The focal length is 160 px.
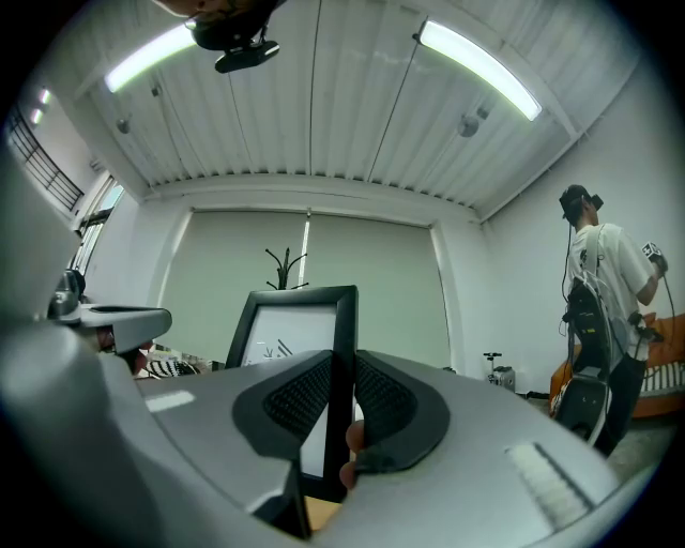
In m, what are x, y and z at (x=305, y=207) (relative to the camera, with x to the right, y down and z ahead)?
(-0.473, -0.806, 1.886)

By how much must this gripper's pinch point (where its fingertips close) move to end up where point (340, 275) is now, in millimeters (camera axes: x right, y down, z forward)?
(-24, -15, 1615)

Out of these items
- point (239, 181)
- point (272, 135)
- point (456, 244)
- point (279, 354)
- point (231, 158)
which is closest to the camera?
point (279, 354)

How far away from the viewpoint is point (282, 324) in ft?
0.414

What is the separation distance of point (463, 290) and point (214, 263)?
2.933 metres

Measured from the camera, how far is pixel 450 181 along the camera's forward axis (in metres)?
1.705

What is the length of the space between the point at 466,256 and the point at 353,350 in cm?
237.6

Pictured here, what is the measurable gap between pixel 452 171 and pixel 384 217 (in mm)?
1049

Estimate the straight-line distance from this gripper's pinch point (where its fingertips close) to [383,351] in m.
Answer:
1.636

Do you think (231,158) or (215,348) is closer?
(215,348)

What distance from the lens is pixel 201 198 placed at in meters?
1.656

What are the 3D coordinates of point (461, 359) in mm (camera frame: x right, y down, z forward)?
(1282, 946, 1392)

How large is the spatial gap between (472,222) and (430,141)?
1492 millimetres

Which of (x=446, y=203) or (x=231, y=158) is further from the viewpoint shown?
(x=446, y=203)

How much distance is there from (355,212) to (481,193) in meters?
1.880

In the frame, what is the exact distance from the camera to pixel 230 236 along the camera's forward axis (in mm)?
1712

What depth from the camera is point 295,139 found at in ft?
4.416

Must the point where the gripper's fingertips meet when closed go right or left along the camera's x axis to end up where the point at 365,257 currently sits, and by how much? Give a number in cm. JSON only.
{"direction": "right", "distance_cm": 25.8}

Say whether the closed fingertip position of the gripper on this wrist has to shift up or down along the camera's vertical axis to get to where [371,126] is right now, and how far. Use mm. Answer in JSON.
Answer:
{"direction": "up", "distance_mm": 1437}

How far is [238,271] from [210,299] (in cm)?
43.8

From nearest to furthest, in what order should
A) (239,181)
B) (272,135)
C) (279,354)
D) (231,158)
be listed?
(279,354), (272,135), (231,158), (239,181)

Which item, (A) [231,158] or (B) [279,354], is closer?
(B) [279,354]

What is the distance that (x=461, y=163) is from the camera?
1422mm

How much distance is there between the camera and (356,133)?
1.285m

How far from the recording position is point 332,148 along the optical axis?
4.777 feet

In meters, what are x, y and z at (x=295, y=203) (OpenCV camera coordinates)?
(-0.584, -0.835, 1.840)

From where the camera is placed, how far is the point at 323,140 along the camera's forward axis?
1373 mm
